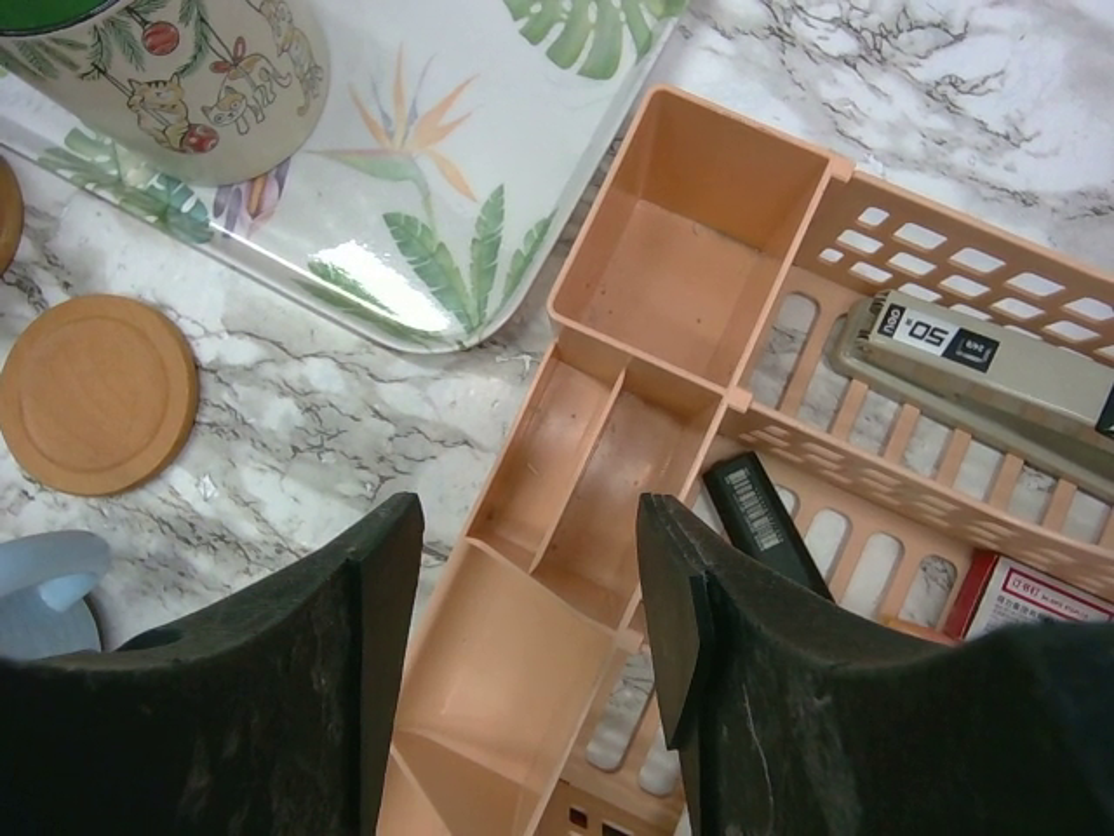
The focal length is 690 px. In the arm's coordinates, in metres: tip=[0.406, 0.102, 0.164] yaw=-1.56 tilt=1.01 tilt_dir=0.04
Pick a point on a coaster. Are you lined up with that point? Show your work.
Coaster: pixel (98, 378)
Spot straight below the gripper: (554, 506)
Error right in the picture: about -0.203 m
Error up in the picture: about 0.058 m
Picture right, in the arm's axes = (cos(yaw), sin(yaw)) = (cos(-1.56), sin(-1.56)) = (0.011, -1.000)
Picture up, in the arm's axes = (-sin(yaw), cos(yaw)) = (1.000, 0.011)
Move = error right * picture right + error up * picture up = -0.203 * (0.011, -1.000) + 0.058 * (1.000, 0.011) = (0.056, 0.204) m
Target = tip + move = (0.406, 0.102) + (0.056, 0.204) = (0.462, 0.306) m
Distance to move = sqrt(0.056^2 + 0.204^2) = 0.212 m
Lined up (within 0.02 m)? 0.212 >= 0.02, so no
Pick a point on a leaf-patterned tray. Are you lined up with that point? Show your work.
Leaf-patterned tray: pixel (411, 222)
Spot straight below the gripper: (554, 506)
Error right in the picture: about -0.063 m
Error up in the picture: about 0.126 m
Picture right, in the arm's axes = (cos(yaw), sin(yaw)) = (cos(-1.56), sin(-1.56)) = (0.011, -1.000)
Picture up, in the arm's axes = (-sin(yaw), cos(yaw)) = (1.000, 0.011)
Move = error right * picture right + error up * picture up = -0.063 * (0.011, -1.000) + 0.126 * (1.000, 0.011) = (0.125, 0.064) m
Target = tip + move = (0.406, 0.102) + (0.125, 0.064) = (0.531, 0.166) m
Distance to move = sqrt(0.125^2 + 0.064^2) = 0.140 m
Lined up (within 0.02 m)? 0.140 >= 0.02, so no
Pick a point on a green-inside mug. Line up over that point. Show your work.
Green-inside mug: pixel (211, 87)
Spot straight below the gripper: (554, 506)
Error right in the picture: about -0.121 m
Error up in the picture: about 0.152 m
Picture right, in the arm's axes = (cos(yaw), sin(yaw)) = (cos(-1.56), sin(-1.56)) = (0.011, -1.000)
Picture up, in the arm's axes = (-sin(yaw), cos(yaw)) = (1.000, 0.011)
Move = error right * picture right + error up * picture up = -0.121 * (0.011, -1.000) + 0.152 * (1.000, 0.011) = (0.151, 0.123) m
Target = tip + move = (0.406, 0.102) + (0.151, 0.123) = (0.557, 0.225) m
Distance to move = sqrt(0.151^2 + 0.123^2) = 0.195 m
Lined up before the move (within 0.02 m)? 0.195 >= 0.02, so no
